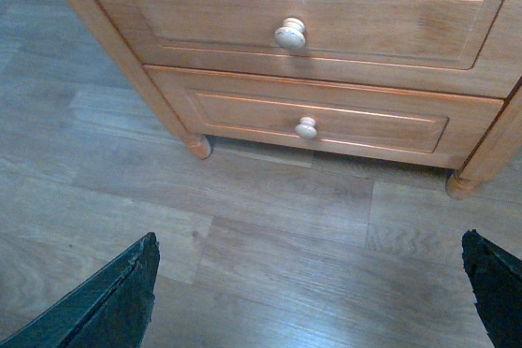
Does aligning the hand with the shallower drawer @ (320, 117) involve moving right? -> Yes
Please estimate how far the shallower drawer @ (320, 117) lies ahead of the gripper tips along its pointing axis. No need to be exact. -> About 31 cm
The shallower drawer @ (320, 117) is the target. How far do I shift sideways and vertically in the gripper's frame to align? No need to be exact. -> 4 cm to the right, 10 cm down
